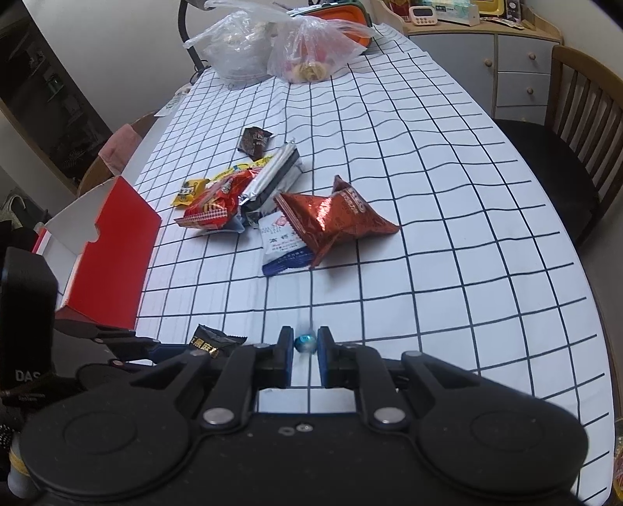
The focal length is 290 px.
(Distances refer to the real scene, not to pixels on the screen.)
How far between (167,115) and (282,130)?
0.545 metres

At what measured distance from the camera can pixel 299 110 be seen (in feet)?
1.546

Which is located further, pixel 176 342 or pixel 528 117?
pixel 528 117

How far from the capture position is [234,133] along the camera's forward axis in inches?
19.73

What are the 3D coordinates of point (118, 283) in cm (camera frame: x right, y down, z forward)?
(-24.1, 2.4, 31.4)

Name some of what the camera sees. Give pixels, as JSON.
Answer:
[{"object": "small blue wrapped candy", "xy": [305, 343]}, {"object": "wooden chair", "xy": [576, 129]}]

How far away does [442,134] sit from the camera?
1.104ft

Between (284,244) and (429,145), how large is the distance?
22.8cm

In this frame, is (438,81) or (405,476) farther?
(438,81)

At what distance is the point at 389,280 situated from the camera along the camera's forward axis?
0.257m

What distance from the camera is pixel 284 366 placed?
0.302ft

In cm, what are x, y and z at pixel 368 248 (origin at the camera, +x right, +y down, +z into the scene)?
(6.2, -1.6, 28.1)

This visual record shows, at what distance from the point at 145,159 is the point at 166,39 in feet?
2.062

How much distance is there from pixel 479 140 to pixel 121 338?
0.462m

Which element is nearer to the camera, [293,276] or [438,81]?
[293,276]

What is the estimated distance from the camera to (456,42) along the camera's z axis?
21.64 inches

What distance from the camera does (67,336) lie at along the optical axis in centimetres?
15.9

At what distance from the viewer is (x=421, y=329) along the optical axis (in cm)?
22.5
